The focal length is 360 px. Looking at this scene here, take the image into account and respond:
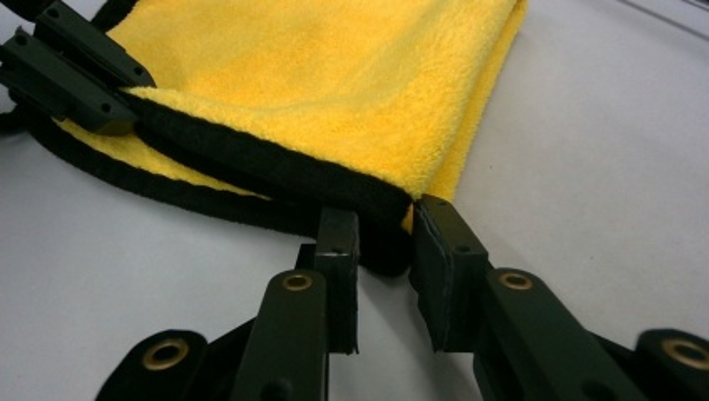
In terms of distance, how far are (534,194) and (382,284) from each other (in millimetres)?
65

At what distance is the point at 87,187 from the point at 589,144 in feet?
0.64

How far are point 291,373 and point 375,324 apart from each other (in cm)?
6.3

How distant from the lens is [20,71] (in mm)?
98

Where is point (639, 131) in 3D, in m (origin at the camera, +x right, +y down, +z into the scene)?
(0.107, -0.026, 0.135)

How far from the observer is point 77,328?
115mm

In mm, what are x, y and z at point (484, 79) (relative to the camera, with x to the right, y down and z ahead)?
(53, -49, 148)

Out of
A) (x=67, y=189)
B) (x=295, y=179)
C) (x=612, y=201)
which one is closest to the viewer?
(x=295, y=179)

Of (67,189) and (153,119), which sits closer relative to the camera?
(153,119)

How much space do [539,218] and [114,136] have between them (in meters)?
0.14

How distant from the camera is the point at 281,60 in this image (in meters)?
0.15

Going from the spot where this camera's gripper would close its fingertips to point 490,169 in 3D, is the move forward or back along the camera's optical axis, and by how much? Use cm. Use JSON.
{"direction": "forward", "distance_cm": 2.0}

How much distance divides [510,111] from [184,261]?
13.6cm

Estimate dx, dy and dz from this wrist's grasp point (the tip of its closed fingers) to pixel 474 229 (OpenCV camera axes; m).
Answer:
(0.031, 0.003, 0.007)

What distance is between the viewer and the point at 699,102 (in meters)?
0.14

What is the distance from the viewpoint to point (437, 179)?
11.1 cm

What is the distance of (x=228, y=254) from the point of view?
0.406ft

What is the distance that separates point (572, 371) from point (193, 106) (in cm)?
11.3

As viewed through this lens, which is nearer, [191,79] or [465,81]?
[465,81]

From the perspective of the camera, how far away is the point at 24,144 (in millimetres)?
164

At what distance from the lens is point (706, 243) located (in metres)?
0.11

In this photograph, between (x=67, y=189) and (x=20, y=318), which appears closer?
(x=20, y=318)

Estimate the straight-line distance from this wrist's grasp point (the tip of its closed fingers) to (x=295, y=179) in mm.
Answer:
31

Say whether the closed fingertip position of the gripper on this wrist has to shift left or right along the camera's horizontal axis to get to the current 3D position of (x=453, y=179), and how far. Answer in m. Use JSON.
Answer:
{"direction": "right", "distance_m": 0.024}

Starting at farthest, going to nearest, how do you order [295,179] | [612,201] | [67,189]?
1. [67,189]
2. [612,201]
3. [295,179]

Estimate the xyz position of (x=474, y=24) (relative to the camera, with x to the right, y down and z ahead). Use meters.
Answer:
(0.041, -0.060, 0.123)

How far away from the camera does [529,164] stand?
0.13 metres
